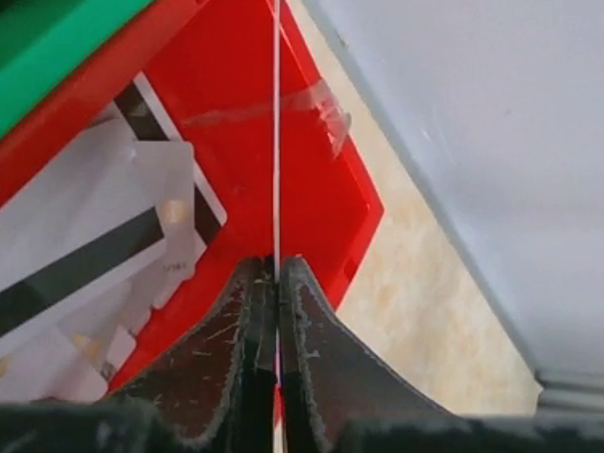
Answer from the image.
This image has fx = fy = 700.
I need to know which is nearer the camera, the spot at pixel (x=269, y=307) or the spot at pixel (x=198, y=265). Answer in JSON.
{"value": "spot at pixel (x=269, y=307)"}
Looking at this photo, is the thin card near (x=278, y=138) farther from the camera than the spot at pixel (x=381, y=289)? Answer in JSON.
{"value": false}
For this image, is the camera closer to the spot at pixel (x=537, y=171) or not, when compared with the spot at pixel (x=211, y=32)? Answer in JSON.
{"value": false}
